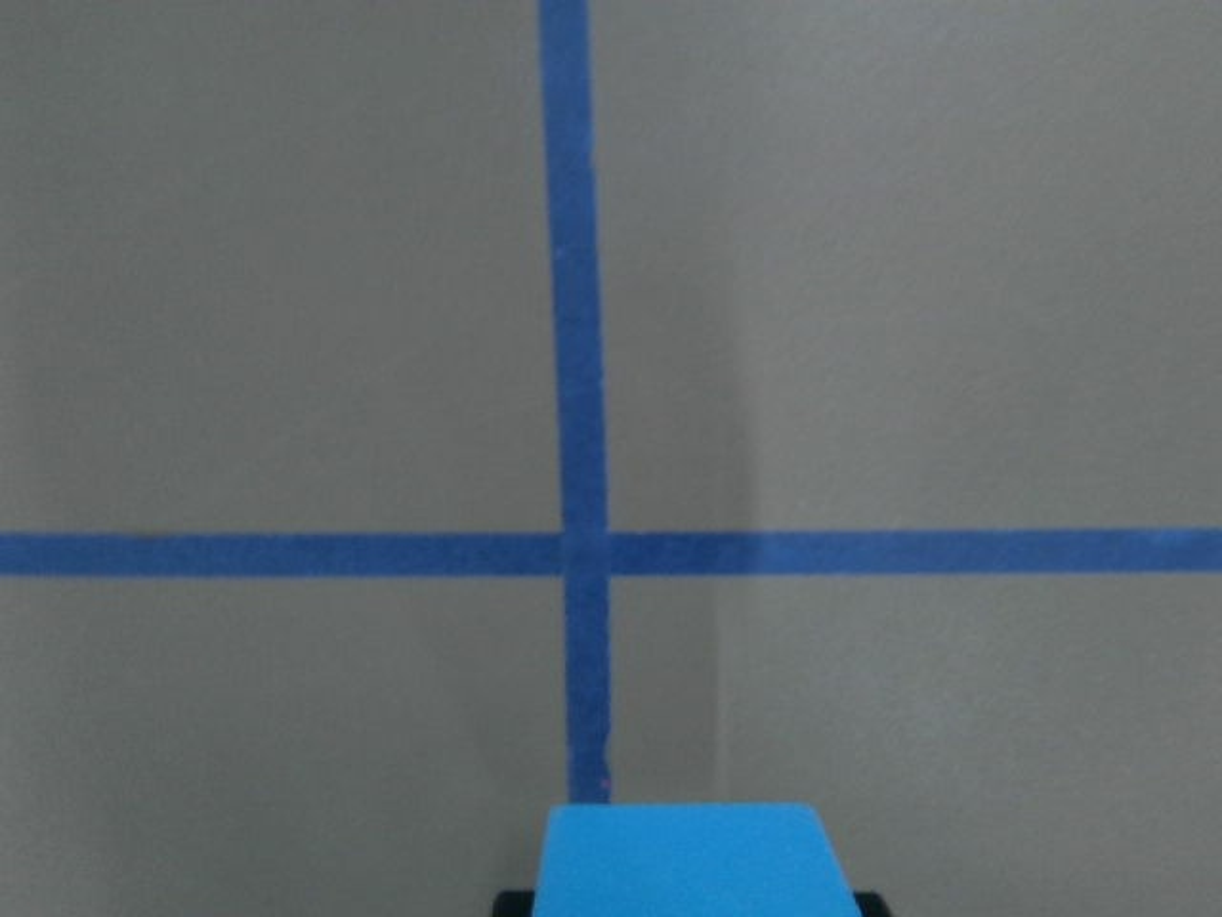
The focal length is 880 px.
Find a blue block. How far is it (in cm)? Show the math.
Pixel: (617, 860)
Opposite edges: (543, 860), (835, 860)
Size in the image = 835 - 543 = 292 px
True size: about 4.8 cm
Distance = focal length * true size / size in the image = 880 * 4.8 / 292 = 14.5 cm
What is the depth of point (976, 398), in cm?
18.8
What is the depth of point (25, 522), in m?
0.192
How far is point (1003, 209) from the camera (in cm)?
18.3
